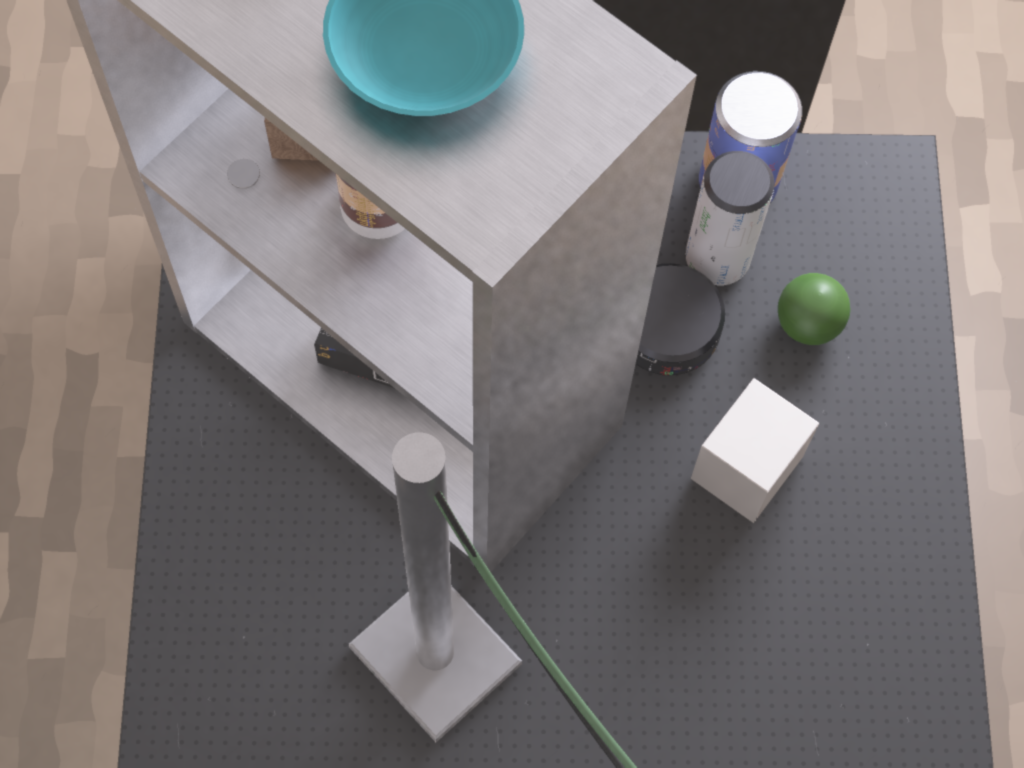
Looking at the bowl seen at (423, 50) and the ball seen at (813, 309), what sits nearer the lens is the bowl.
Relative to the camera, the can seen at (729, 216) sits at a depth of 1.4 m.
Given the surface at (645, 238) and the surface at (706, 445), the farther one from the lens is the surface at (706, 445).
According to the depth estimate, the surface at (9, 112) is 2.5 m from the camera.
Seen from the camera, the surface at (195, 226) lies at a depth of 1.3 m.
